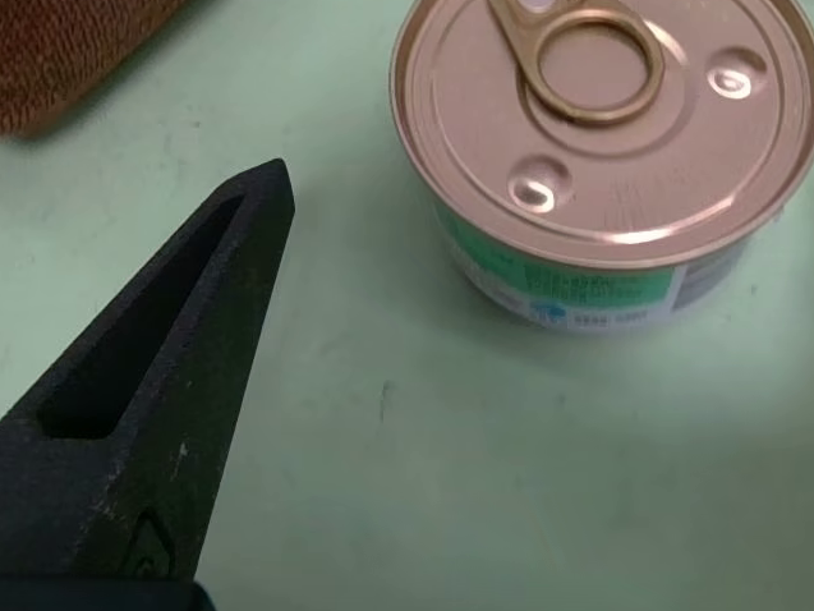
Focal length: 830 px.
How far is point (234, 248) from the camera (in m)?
0.098
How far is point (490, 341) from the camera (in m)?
0.147
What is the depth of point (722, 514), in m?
0.134
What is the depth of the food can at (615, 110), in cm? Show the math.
Actual size ≈ 6.4 cm
Edge pixels: (433, 191), (809, 25)
Size in pixels = √((809 − 433)² + (191 − 25)²) = 411 px
Distance = focal length × actual size ÷ size in pixels = 830 × 6.4 ÷ 411 = 12.9 cm
